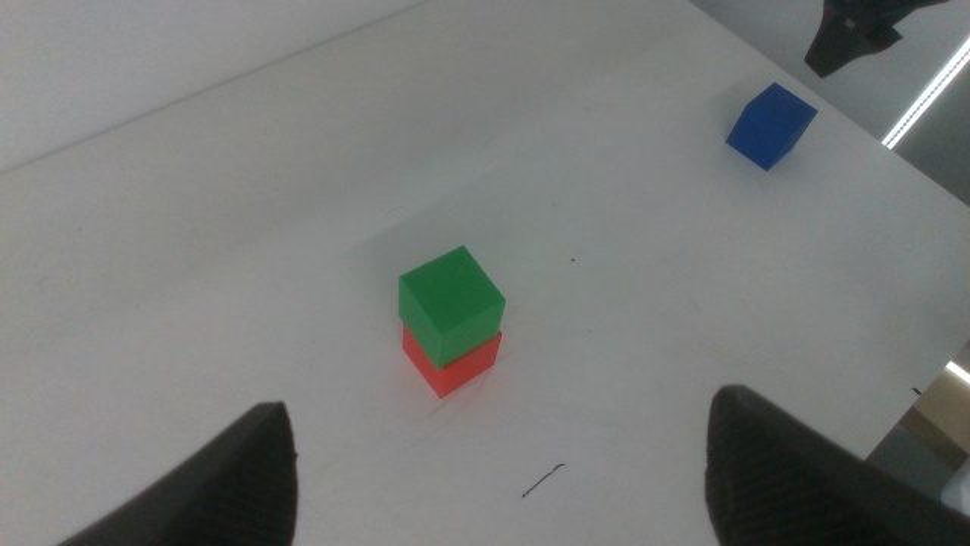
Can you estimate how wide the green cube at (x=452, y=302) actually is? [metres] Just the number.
0.062
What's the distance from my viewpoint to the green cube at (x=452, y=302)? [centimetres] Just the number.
43.7
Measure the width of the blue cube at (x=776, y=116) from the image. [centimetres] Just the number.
5.6
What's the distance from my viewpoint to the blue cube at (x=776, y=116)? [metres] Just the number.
0.644
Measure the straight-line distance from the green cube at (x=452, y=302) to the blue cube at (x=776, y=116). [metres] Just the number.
0.395
